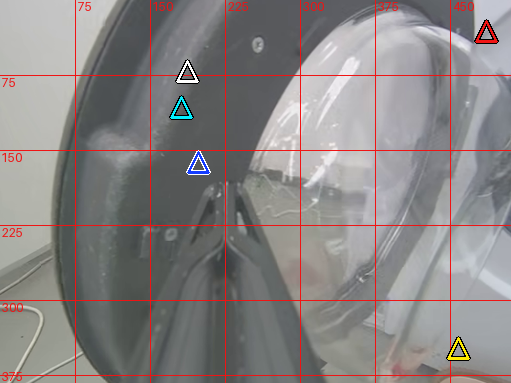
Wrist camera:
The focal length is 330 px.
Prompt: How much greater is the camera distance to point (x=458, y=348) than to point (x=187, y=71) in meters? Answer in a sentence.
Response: The camera's distance to point (x=458, y=348) is greater than its distance to point (x=187, y=71) by 0.483 m.

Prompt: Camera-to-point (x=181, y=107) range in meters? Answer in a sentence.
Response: Along the camera's viewing axis, point (x=181, y=107) is 0.136 m out.

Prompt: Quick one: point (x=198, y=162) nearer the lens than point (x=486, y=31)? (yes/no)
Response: Yes

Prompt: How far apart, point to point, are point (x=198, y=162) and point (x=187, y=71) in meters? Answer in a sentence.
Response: The direct distance between point (x=198, y=162) and point (x=187, y=71) works out to 0.040 m.

